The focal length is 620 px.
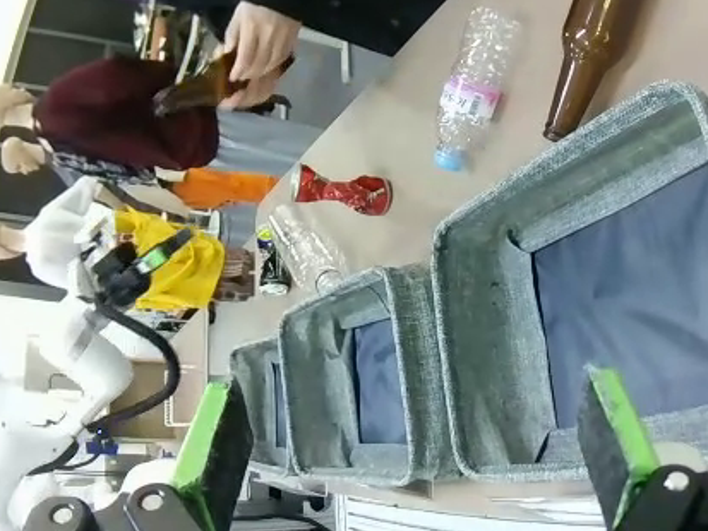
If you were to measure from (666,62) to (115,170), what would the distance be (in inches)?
86.77

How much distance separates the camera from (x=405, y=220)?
0.773 meters

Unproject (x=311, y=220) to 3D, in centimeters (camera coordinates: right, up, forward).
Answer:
(-7.4, 7.8, 106.6)

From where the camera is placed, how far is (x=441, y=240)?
0.536m

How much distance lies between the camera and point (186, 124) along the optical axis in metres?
2.214

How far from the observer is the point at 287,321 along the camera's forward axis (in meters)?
0.836

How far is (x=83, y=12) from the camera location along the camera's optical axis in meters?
6.240

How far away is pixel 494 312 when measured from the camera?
1.827ft

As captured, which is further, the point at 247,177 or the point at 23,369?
the point at 23,369

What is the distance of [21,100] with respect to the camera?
208.5 centimetres

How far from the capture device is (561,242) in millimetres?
513

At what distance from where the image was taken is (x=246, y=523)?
2423 mm

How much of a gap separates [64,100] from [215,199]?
2.735 ft

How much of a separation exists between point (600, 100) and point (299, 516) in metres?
2.513

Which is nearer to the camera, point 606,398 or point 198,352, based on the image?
point 606,398

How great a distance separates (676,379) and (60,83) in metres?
2.176

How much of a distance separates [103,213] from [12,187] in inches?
146.27

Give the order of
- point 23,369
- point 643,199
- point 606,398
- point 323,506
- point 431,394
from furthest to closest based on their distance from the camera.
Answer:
point 23,369 > point 323,506 > point 431,394 > point 643,199 > point 606,398

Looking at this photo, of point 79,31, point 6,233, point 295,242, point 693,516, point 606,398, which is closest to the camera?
point 693,516

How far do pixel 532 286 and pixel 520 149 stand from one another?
0.139 metres

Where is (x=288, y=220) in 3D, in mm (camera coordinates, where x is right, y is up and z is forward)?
(-124, 86, 1172)

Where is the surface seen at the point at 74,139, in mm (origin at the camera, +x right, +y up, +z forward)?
(-1017, 441, 2059)

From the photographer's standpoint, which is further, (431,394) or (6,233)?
(6,233)
